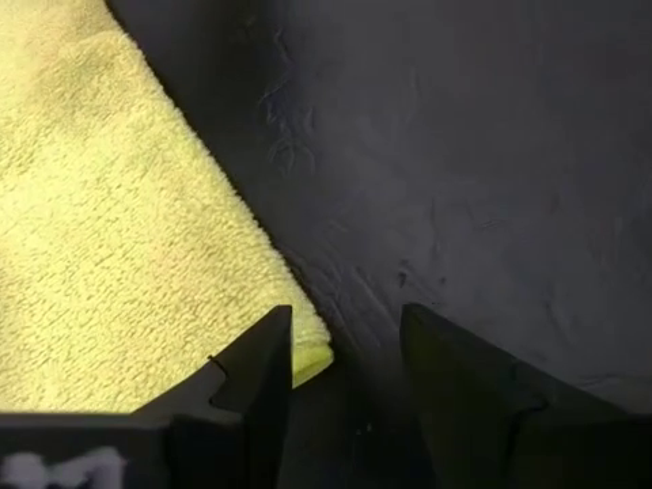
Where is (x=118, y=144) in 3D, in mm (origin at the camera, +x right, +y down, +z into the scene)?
(-86, -41, 177)

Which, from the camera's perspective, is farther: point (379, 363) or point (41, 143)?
point (41, 143)

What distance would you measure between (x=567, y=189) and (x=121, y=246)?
0.507ft

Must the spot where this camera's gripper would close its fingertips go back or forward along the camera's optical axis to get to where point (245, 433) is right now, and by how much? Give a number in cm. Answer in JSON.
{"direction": "back", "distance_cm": 5.3}

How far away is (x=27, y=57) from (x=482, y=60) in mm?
208

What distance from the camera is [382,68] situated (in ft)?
0.537

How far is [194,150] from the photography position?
0.165 m

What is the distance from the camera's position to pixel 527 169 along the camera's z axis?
141 mm

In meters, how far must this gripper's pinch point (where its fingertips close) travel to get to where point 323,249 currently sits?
0.044

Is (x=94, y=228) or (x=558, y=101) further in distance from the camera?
(x=94, y=228)

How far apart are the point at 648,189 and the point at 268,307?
118mm

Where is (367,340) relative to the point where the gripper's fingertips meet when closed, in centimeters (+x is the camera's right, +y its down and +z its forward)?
(0.8, 1.1, 2.8)

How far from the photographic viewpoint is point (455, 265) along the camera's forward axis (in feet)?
0.453

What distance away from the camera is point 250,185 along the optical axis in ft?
0.535

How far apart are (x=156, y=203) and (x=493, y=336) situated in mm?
125

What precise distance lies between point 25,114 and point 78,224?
69 mm

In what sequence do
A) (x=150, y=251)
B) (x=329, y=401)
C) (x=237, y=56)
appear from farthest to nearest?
(x=237, y=56) > (x=150, y=251) > (x=329, y=401)

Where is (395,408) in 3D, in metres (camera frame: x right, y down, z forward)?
(0.020, 0.048, 0.131)

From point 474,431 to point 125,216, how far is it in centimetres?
14.6

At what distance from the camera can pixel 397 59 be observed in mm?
163

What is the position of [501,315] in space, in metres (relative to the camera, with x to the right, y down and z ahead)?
(0.051, 0.021, 0.131)

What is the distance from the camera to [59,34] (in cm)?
20.3

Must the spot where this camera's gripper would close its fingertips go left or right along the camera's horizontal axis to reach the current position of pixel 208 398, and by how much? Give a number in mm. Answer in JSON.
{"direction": "left", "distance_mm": 21}

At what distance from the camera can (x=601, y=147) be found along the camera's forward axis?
138 mm

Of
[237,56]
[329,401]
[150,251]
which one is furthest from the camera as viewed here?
[237,56]

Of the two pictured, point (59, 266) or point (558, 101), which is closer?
point (558, 101)

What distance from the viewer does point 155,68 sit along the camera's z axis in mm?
191
